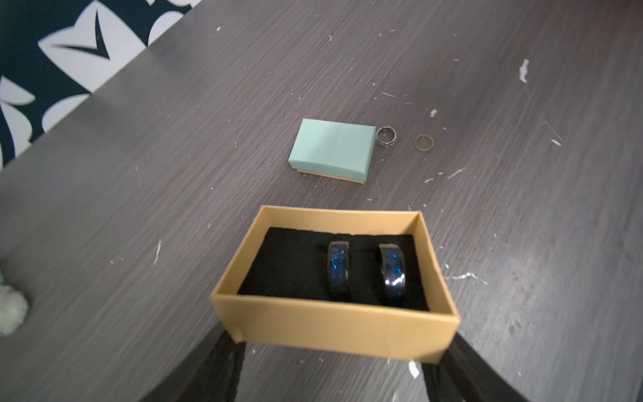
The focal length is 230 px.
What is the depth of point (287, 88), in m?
0.310
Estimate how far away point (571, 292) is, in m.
0.169
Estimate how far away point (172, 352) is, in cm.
20.3
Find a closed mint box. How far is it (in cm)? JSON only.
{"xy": [330, 146], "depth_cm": 22.6}
